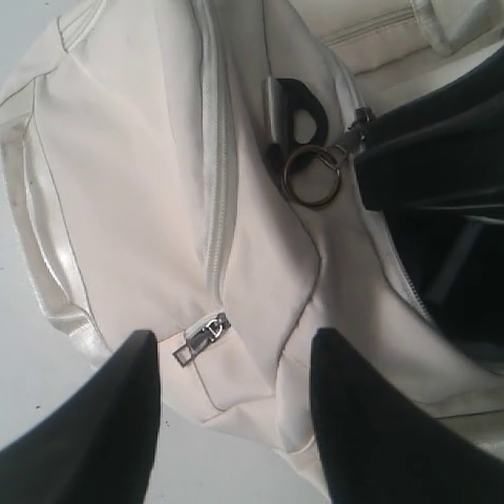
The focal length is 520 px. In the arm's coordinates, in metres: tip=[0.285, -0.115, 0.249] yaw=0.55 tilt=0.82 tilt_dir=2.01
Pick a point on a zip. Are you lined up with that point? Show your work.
Zip: at (215, 328)
Spot straight below the gripper: (185, 438)
Error right in the picture ~ 0.013 m
Error up in the picture ~ 0.053 m
Picture right, in the arm's axes = (cos(yaw), sin(yaw)) = (cos(0.55), sin(0.55)) = (0.853, 0.523)
Picture up, in the arm's axes = (-sin(yaw), cos(yaw)) = (-0.523, 0.853)
Move = error right * picture right + error up * picture up = 0.013 * (0.853, 0.523) + 0.053 * (-0.523, 0.853) = (-0.017, 0.052) m
New position = tip + move = (0.285, -0.115) + (-0.017, 0.052) = (0.268, -0.063) m
Distance to move = sqrt((-0.017)**2 + 0.052**2) = 0.055 m
Lined up (within 0.02 m)? 0.055 >= 0.02, so no
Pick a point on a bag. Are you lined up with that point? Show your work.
Bag: at (155, 221)
Spot straight below the gripper: (185, 438)
Error right in the picture ~ -0.025 m
Error up in the picture ~ 0.113 m
Picture right, in the arm's axes = (cos(yaw), sin(yaw)) = (cos(0.55), sin(0.55)) = (0.853, 0.523)
Picture up, in the arm's axes = (-sin(yaw), cos(yaw)) = (-0.523, 0.853)
Move = error right * picture right + error up * picture up = -0.025 * (0.853, 0.523) + 0.113 * (-0.523, 0.853) = (-0.080, 0.083) m
New position = tip + move = (0.285, -0.115) + (-0.080, 0.083) = (0.205, -0.032) m
Distance to move = sqrt((-0.080)**2 + 0.083**2) = 0.115 m
Lined up (within 0.02 m)? 0.115 >= 0.02, so no
